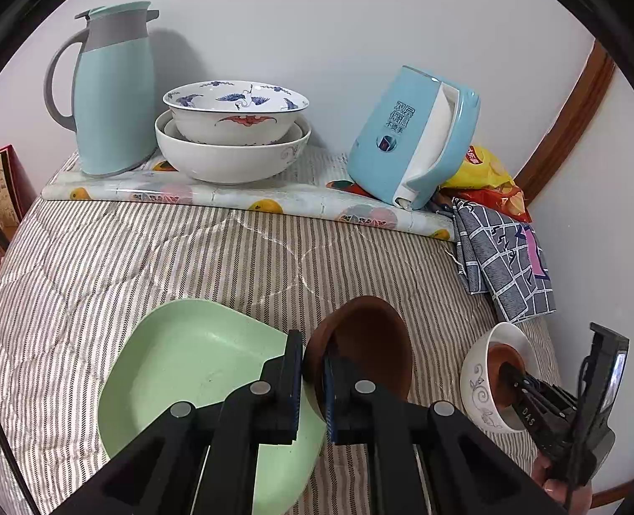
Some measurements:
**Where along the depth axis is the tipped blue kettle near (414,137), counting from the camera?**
0.282 m

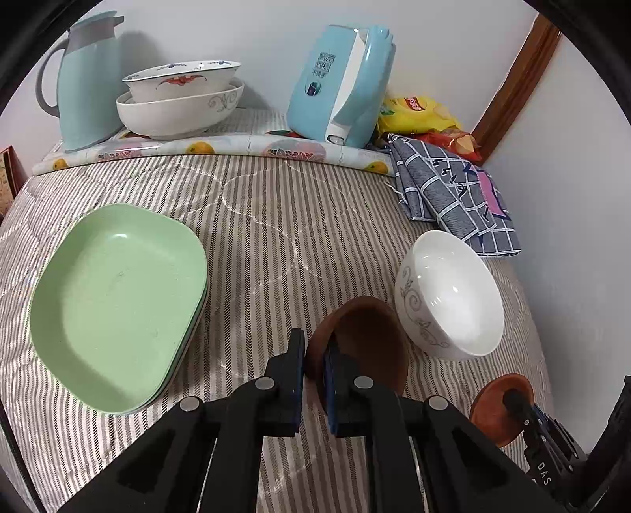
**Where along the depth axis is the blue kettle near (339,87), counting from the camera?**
0.254 m

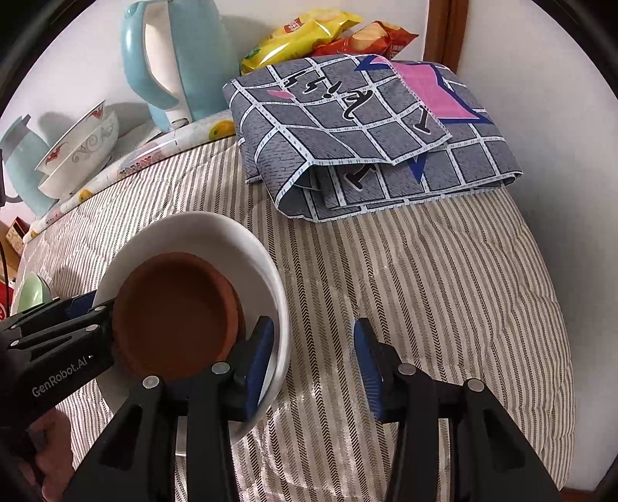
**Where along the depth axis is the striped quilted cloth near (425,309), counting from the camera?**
0.145 m

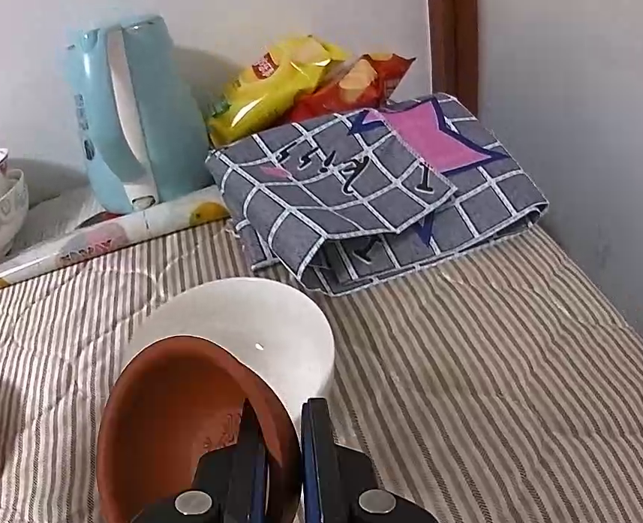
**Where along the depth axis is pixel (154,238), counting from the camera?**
0.443 m

